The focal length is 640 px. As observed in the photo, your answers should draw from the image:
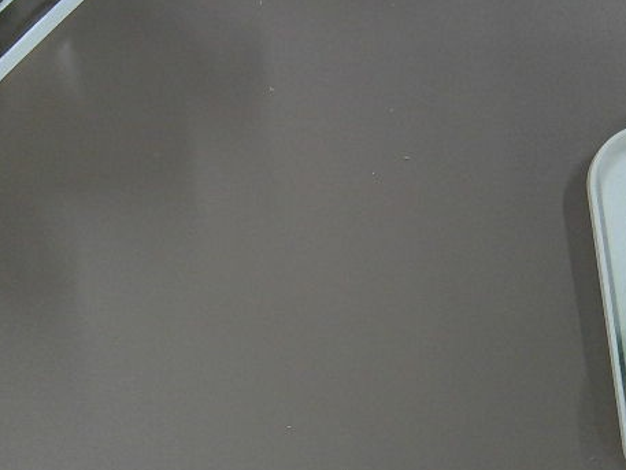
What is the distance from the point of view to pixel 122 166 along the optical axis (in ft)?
1.24

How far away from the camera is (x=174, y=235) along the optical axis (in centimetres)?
37.6

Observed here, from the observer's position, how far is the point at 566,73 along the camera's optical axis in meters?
0.39

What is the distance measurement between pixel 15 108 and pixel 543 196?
1.038ft

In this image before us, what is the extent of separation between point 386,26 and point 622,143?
6.17 inches

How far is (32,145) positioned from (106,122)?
0.148 feet

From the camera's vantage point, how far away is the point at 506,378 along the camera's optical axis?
1.228ft

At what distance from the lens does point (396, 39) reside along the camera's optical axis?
0.39 meters

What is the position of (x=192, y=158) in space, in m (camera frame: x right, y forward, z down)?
(-0.071, 0.380, -0.045)

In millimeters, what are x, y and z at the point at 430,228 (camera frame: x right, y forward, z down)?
(70, 380, -4)

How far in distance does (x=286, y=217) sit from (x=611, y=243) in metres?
0.20

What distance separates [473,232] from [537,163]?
2.24 inches

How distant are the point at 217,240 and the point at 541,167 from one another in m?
0.20

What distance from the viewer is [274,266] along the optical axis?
1.235 feet

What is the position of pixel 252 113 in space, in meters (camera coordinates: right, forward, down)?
(-0.036, 0.383, -0.072)

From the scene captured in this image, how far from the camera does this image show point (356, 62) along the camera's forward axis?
1.270 ft

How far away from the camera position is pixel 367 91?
38.6 cm

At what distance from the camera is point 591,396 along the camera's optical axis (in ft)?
1.23
